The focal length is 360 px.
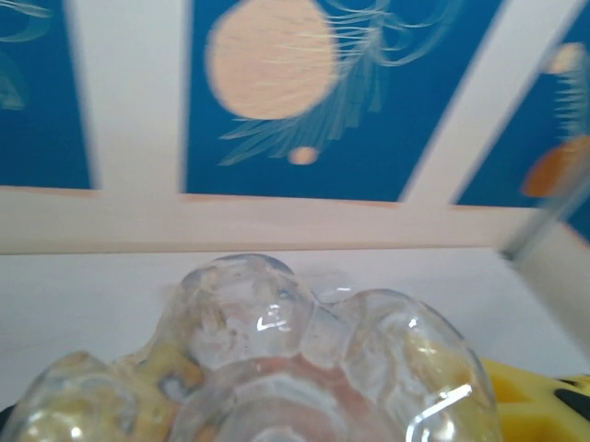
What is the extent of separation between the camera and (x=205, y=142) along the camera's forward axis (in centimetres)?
53.7

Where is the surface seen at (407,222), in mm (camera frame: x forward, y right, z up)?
(764, 235, -4)

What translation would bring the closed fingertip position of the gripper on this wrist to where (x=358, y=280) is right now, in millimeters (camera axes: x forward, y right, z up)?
(615, 121, -82)

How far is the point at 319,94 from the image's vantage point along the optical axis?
52.5cm

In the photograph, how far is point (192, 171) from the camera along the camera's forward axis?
22.29 inches

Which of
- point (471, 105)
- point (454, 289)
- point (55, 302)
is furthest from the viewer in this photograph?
point (454, 289)

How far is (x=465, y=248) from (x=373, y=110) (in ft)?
1.577

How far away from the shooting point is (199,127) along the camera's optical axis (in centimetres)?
51.9

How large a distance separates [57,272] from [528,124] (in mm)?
850

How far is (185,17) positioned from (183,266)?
1.288 ft

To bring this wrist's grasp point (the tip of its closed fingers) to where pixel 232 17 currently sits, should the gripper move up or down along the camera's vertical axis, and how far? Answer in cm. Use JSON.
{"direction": "up", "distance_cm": 27.8}

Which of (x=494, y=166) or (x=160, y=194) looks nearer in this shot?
(x=160, y=194)

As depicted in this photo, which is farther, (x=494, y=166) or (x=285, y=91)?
(x=494, y=166)

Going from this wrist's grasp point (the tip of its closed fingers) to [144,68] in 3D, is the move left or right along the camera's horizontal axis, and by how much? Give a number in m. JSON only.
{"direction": "left", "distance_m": 0.190}

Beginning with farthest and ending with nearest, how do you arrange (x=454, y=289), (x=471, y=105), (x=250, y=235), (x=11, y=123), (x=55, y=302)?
(x=454, y=289) → (x=250, y=235) → (x=471, y=105) → (x=55, y=302) → (x=11, y=123)

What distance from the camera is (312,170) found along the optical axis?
0.618m

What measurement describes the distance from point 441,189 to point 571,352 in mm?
401

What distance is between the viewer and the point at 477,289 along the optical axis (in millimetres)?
768

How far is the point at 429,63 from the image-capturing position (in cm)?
52.8

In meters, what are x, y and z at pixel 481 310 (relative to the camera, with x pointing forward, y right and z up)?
(0.724, 0.374, -0.182)

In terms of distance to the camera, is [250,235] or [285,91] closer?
[285,91]

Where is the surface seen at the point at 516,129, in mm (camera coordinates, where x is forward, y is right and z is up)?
(656, 404, 167)

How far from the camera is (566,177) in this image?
0.778 metres

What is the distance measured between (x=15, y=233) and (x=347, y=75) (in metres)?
0.568

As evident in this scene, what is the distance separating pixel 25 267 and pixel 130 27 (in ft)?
1.339

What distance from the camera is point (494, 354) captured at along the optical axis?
64.8 cm

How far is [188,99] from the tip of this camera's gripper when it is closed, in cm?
46.5
